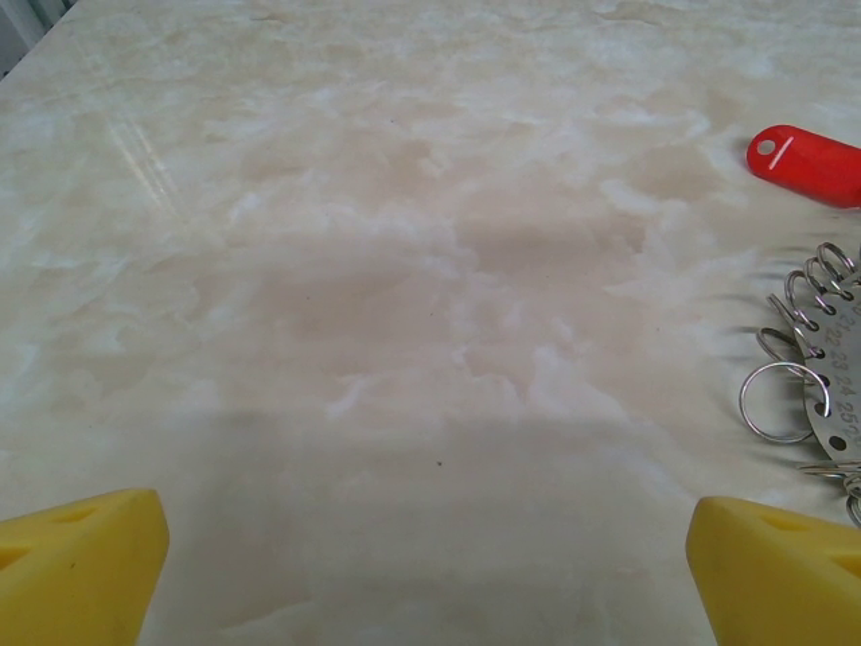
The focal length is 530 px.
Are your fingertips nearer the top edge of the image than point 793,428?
no
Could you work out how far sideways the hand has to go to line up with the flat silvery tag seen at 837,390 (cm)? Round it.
right by 12 cm
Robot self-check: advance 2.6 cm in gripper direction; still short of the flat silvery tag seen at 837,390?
yes
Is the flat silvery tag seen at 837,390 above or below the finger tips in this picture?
above
